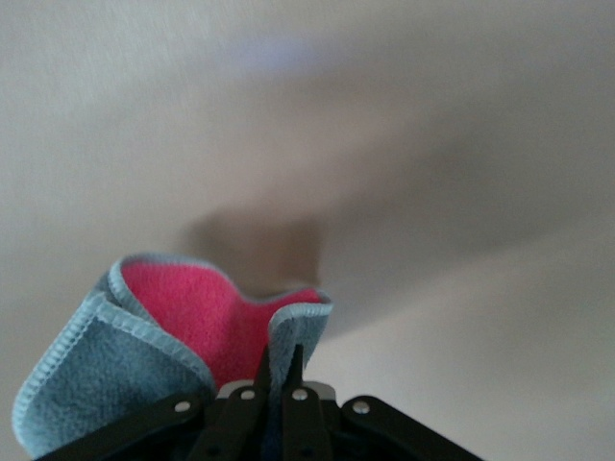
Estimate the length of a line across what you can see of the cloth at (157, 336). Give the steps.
Actual size ≈ 13.4 cm
Opposite edges: (32, 370), (321, 292)
Size in the image = √((321 − 32)² + (370 − 292)²) = 299 px
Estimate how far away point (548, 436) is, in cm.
31.8
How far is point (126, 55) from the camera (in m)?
0.174
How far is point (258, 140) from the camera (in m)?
0.196
